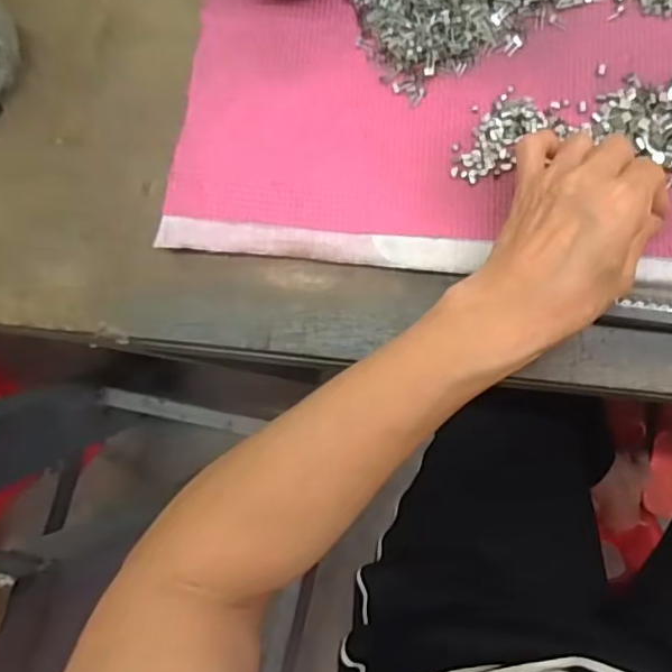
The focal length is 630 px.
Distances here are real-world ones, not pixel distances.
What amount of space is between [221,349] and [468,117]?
20.9 cm

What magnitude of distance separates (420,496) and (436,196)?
0.30m

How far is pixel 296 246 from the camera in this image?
0.40m

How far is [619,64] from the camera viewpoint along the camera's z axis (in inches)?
13.91

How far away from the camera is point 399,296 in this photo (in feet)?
1.25

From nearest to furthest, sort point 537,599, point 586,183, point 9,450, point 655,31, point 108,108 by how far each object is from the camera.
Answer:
point 586,183 → point 655,31 → point 108,108 → point 537,599 → point 9,450

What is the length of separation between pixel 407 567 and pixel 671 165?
0.39 meters

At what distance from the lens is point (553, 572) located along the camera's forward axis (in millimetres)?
534

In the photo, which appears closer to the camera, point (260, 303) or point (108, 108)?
point (260, 303)

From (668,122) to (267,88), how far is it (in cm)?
24.7

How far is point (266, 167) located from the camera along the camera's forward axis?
405 millimetres

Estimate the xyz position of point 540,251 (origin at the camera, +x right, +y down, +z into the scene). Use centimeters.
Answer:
(9.7, -4.0, 28.2)

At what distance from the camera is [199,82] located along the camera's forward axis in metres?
0.42

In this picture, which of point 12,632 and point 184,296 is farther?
point 12,632

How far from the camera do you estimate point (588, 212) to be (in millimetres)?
276

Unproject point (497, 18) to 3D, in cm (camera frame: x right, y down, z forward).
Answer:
(10.2, -19.8, 37.6)

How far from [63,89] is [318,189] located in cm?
19.2

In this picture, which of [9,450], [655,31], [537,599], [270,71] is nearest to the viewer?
[655,31]

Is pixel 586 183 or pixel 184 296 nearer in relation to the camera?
pixel 586 183

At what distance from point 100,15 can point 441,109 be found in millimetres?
243

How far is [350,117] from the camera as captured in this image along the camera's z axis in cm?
39.8

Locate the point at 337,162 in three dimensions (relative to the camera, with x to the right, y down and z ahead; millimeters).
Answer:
(5, -107, 396)

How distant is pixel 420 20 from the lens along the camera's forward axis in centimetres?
38.6
